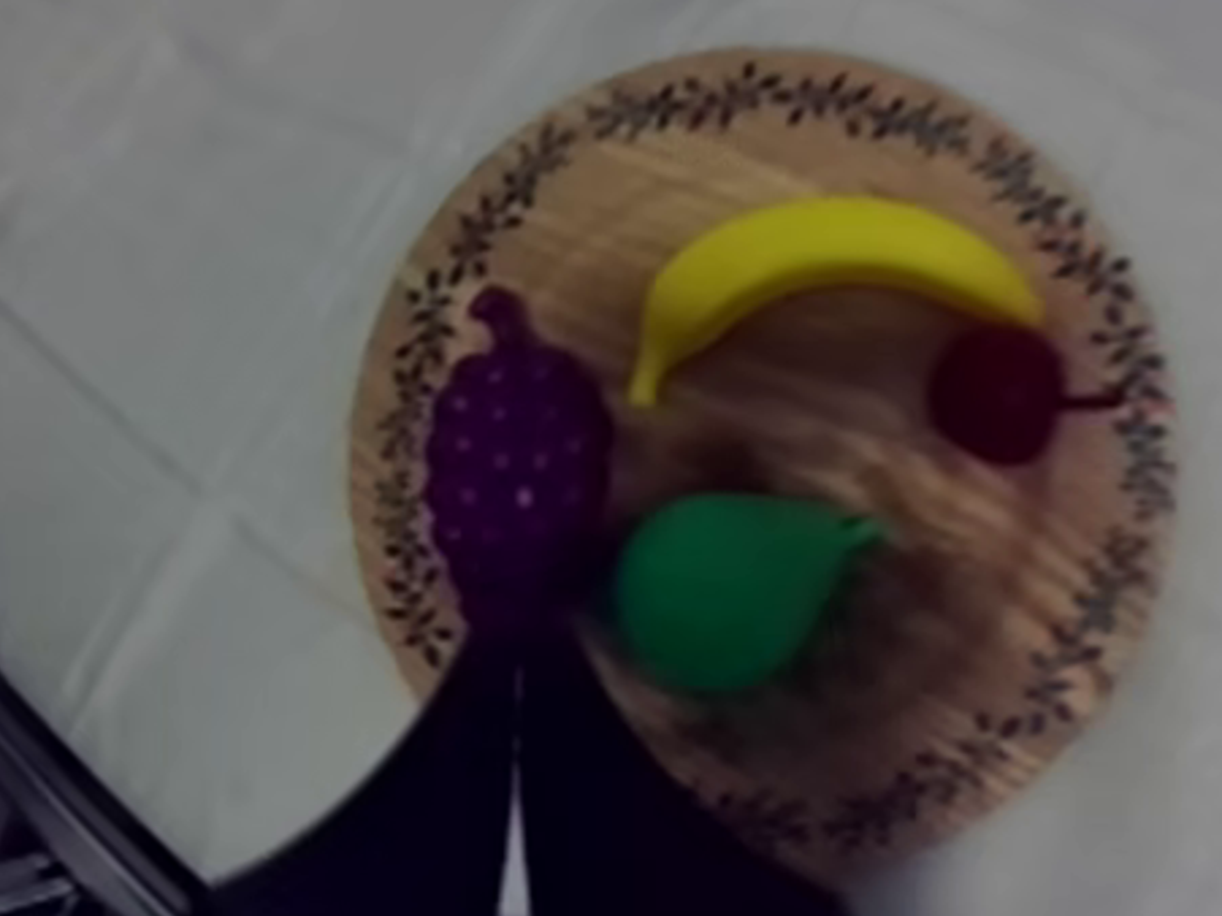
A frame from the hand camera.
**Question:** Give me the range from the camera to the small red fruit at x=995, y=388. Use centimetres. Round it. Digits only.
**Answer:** 31

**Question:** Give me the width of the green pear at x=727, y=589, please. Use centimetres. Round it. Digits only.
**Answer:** 7

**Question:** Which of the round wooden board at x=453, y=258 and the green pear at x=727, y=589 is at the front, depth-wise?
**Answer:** green pear

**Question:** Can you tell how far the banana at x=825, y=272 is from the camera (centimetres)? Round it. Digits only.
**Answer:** 35

